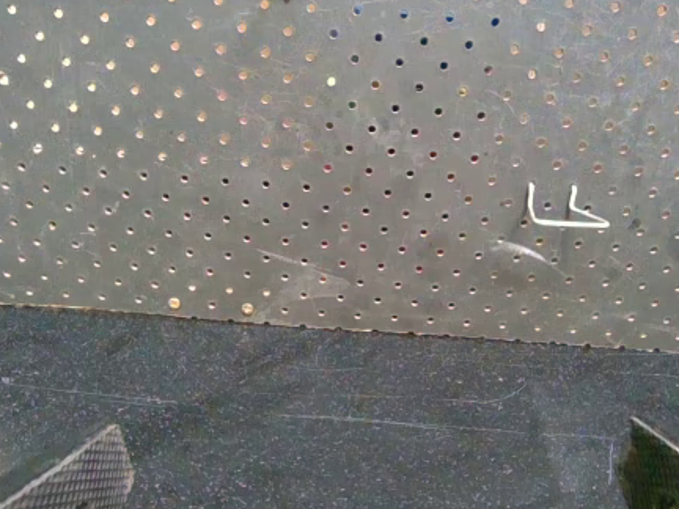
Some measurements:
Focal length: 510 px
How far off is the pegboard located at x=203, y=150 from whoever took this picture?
12.3 in
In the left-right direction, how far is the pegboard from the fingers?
4.4 in to the left
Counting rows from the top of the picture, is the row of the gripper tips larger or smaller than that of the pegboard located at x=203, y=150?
larger
